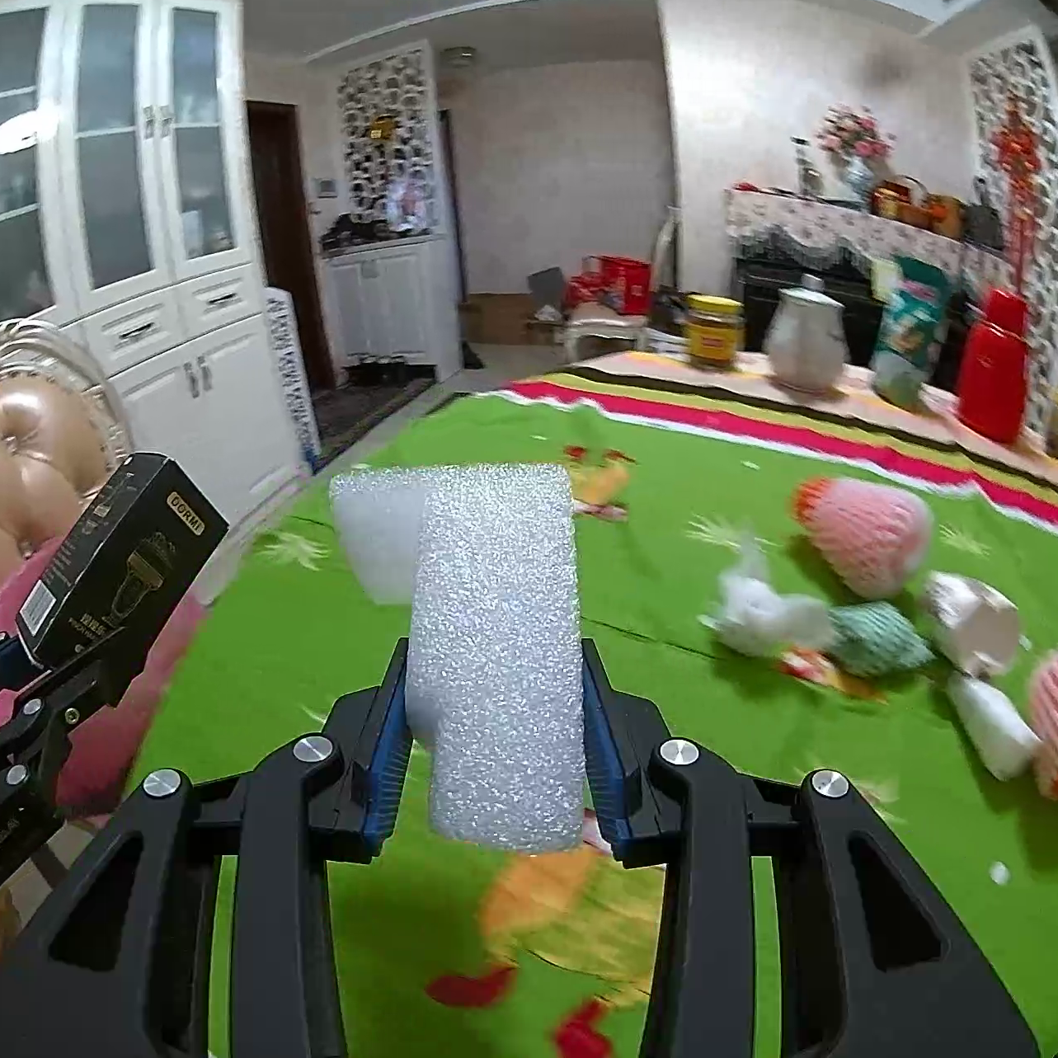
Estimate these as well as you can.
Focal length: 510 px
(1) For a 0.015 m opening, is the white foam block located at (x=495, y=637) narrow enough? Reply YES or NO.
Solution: NO
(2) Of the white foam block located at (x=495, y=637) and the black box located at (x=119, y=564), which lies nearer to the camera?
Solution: white foam block
